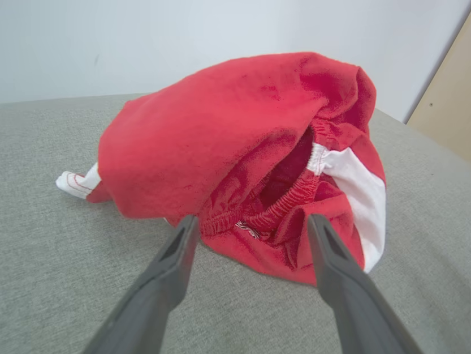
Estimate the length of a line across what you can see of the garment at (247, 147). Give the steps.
Actual size: about 13.6 cm
Opposite edges: (207, 245), (286, 53)
Size in pixels = sqrt((286 - 207)^2 + (245 - 53)^2) = 208 px
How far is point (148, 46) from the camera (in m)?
0.493
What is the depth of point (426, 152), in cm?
44.7
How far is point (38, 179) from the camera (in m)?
0.207
